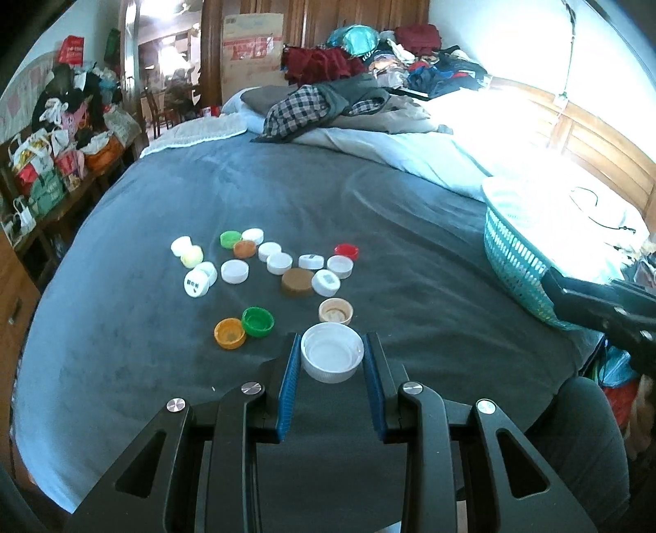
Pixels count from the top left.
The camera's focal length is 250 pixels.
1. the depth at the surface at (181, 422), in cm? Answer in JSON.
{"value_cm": 5.5}
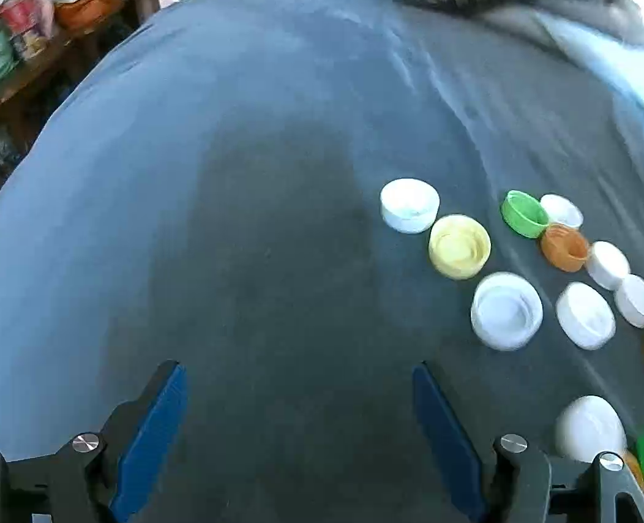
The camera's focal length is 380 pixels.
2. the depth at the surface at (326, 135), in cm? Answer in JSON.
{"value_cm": 22.7}
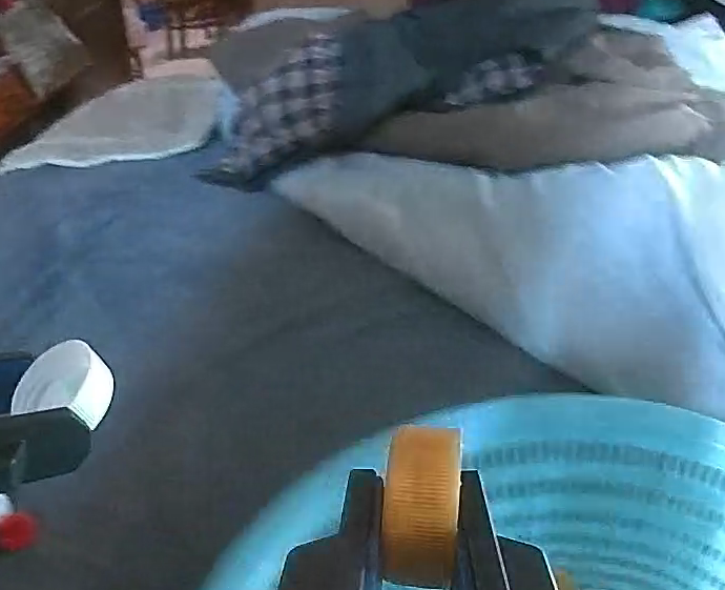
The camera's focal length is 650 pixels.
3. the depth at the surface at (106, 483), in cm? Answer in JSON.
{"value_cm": 45.5}
